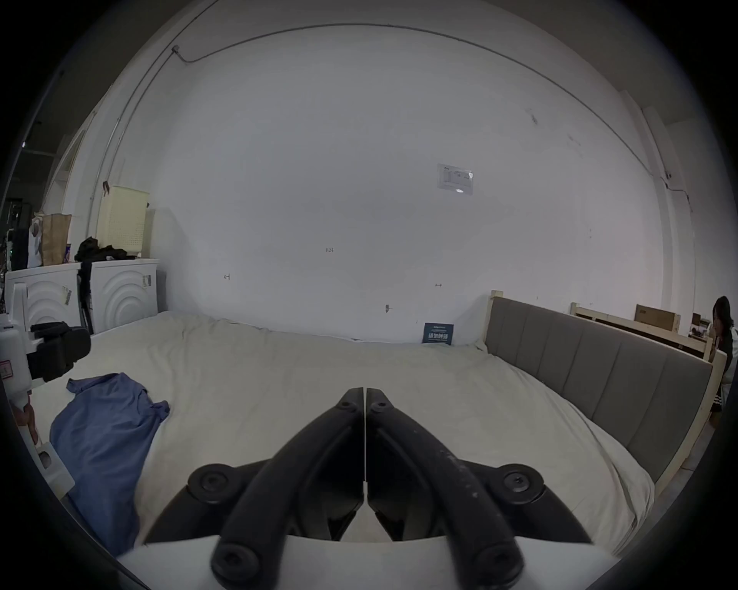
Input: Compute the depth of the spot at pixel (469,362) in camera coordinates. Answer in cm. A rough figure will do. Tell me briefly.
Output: 87 cm.
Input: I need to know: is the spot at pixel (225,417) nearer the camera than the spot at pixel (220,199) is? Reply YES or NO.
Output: YES
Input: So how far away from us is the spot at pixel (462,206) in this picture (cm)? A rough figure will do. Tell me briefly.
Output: It's roughly 111 cm from the lens.
